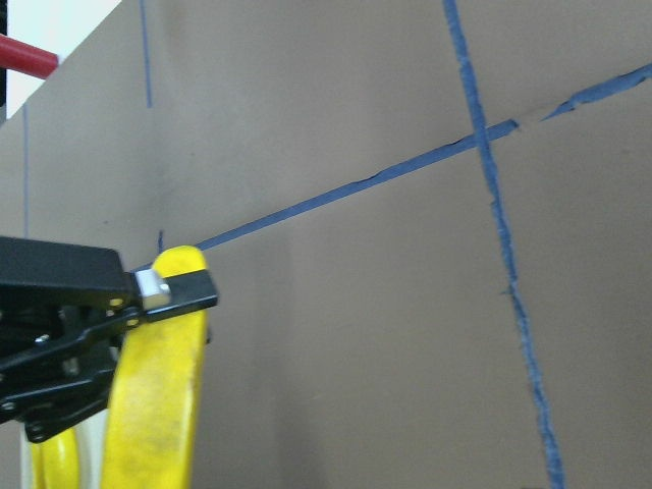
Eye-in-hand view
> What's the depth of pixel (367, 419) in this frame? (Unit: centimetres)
That's 37.6 centimetres.
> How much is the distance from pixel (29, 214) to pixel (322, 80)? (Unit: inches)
Somewhere around 26.1 inches.
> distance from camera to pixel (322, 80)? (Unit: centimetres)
Pixel (322, 80) sits about 43.1 centimetres away.
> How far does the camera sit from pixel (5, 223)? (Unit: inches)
Estimated at 35.2 inches.
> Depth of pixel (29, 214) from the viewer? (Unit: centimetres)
The camera is 82.8 centimetres from pixel (29, 214).
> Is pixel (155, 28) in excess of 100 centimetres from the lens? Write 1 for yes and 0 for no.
0
